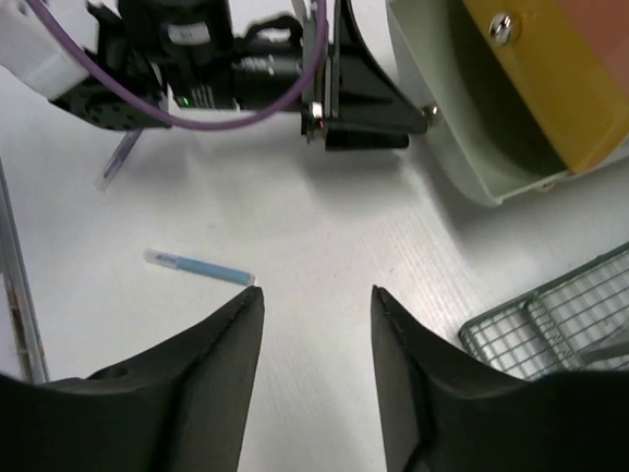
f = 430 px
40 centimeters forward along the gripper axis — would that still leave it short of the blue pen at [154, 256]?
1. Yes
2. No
2
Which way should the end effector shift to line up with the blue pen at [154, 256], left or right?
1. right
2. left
2
